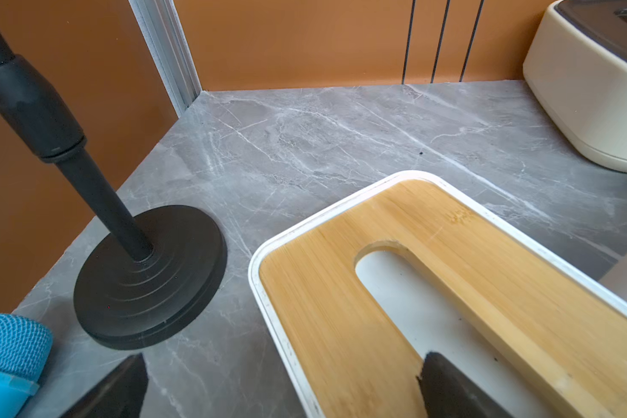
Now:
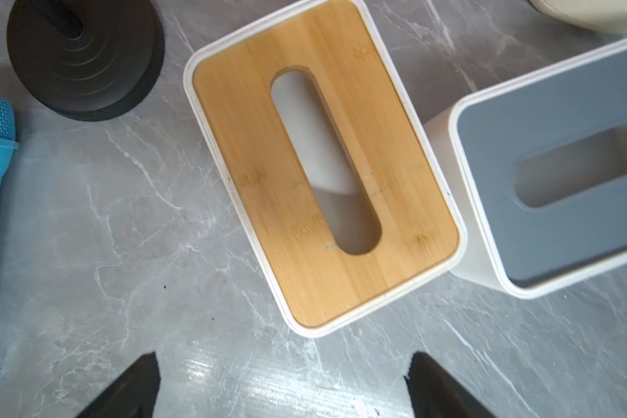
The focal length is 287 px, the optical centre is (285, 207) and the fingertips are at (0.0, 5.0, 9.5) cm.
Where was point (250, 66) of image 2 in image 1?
[326, 250]
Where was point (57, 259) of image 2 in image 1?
out of view
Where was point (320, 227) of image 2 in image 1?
out of view
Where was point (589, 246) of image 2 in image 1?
out of view
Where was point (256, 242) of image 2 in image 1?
out of view
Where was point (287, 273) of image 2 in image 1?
out of view
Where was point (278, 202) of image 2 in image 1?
out of view
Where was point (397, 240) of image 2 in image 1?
out of view
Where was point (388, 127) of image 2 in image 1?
[547, 295]
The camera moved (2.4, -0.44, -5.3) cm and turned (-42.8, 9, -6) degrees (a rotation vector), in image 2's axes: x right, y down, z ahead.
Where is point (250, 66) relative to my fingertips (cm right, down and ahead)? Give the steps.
Match in image 1: (326, 250)
Lens distortion: small, but non-square pixels can throw off triangulation
Estimated depth ≈ 17.9 cm
Right of the camera ≈ -2.2 cm
Down from the camera ≈ -8.2 cm
From the fingertips = (right, down, depth) - fingertips = (-2.2, -8.2, 17.9) - (0.0, 5.0, 9.5) = (-2.2, -13.2, 8.4) cm
Between the fingers? no
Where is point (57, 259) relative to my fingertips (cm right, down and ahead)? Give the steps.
Match in image 1: out of view, so can't triangulate
Estimated depth ≈ 22.5 cm
Right of the camera ≈ -17.9 cm
Down from the camera ≈ 3.8 cm
From the fingertips = (right, down, depth) - fingertips = (-17.9, 3.8, 22.5) - (0.0, 5.0, 9.5) = (-17.9, -1.2, 13.0) cm
Between the fingers? no
